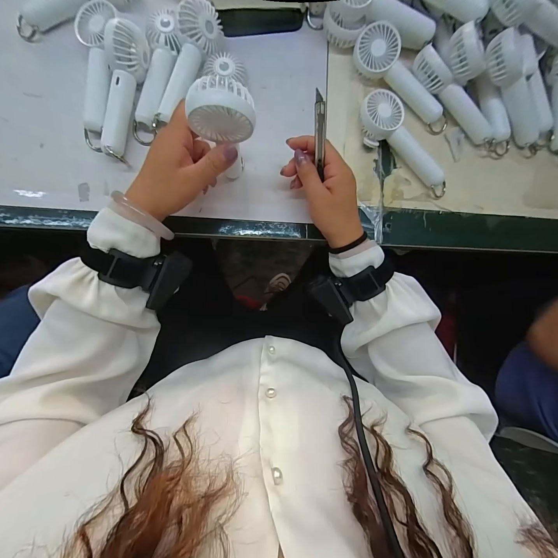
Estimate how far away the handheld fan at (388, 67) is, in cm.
35.6
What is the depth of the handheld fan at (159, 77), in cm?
33.3
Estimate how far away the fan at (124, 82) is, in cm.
31.2
